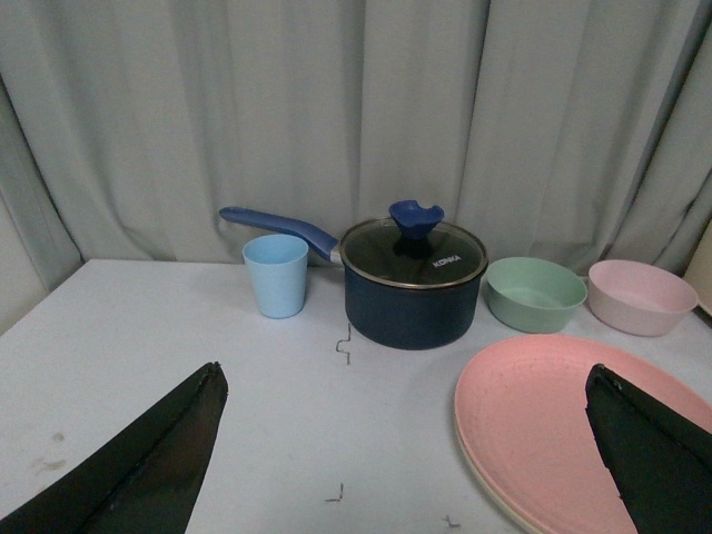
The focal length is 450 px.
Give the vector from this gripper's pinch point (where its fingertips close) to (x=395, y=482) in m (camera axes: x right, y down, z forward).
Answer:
(0.023, 0.147, 0.254)

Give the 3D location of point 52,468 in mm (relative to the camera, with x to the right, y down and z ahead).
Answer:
(-253, 163, 367)

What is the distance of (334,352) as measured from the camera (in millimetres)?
495

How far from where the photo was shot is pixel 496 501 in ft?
1.066

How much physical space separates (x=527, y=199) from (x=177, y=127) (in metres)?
0.435

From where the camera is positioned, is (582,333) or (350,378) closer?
(350,378)

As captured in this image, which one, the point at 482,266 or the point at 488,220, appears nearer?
the point at 482,266

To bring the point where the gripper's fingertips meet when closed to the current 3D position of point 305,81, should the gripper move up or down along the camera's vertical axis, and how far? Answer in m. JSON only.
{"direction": "up", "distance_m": 0.233}

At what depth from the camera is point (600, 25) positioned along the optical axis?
461 millimetres

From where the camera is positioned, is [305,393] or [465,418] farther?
[305,393]

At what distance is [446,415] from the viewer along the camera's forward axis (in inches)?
16.40

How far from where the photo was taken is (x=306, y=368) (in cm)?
47.1

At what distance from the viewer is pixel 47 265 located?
1.916ft

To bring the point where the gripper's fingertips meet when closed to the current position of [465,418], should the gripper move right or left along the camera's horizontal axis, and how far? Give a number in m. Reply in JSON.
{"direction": "right", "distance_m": 0.087}

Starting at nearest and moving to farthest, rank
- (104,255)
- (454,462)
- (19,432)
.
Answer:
1. (454,462)
2. (19,432)
3. (104,255)

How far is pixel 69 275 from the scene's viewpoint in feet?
2.047

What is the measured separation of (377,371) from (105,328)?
12.93 inches

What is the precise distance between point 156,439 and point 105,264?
2.201 ft

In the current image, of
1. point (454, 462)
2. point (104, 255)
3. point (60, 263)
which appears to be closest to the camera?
point (454, 462)

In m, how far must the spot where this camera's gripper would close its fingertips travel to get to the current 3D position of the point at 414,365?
0.388

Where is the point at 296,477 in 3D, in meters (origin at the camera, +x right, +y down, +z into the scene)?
(-0.049, 0.167, 0.361)

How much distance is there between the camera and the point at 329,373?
0.467 m

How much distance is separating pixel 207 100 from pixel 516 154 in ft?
1.204

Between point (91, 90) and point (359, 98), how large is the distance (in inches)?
12.16

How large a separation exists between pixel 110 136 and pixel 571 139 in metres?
0.556

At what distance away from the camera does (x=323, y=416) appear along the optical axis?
0.415 m

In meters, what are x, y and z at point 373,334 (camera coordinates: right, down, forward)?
(0.019, 0.069, 0.506)
